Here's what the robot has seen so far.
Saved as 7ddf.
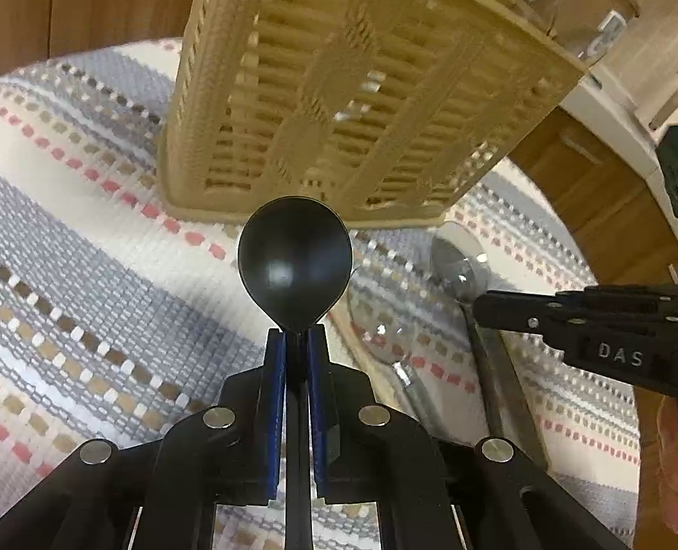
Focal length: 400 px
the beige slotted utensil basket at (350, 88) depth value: 134 mm
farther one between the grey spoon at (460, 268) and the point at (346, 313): the grey spoon at (460, 268)
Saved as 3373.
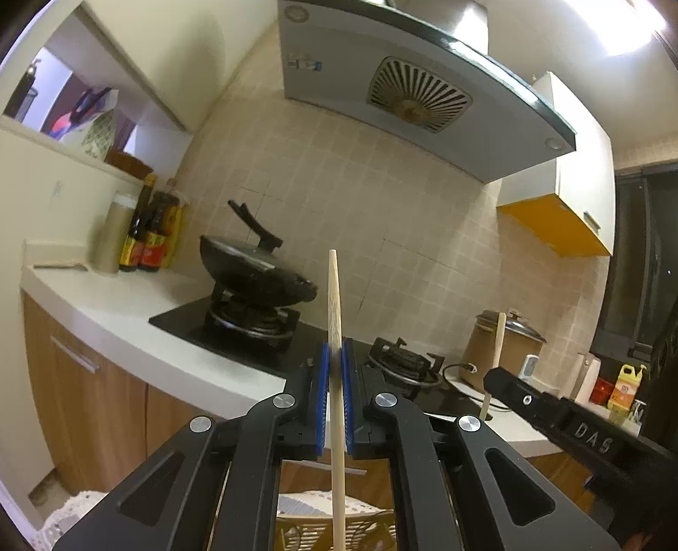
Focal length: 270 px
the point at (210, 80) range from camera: 691 mm
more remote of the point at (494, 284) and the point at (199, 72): the point at (494, 284)
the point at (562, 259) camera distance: 1042 mm
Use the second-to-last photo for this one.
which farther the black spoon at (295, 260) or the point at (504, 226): the point at (504, 226)
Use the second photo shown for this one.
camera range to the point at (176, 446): 54 mm
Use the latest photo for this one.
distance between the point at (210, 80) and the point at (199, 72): 79 mm
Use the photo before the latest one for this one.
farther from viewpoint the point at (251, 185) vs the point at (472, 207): the point at (472, 207)
